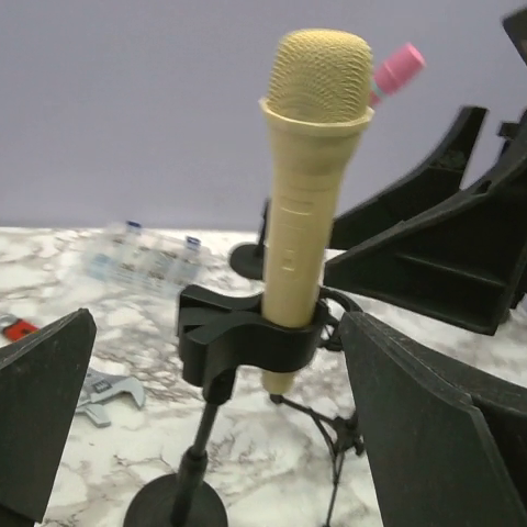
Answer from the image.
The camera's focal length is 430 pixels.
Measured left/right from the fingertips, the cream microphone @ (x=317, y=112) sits 40 mm to the right.
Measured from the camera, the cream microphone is 181 mm away.
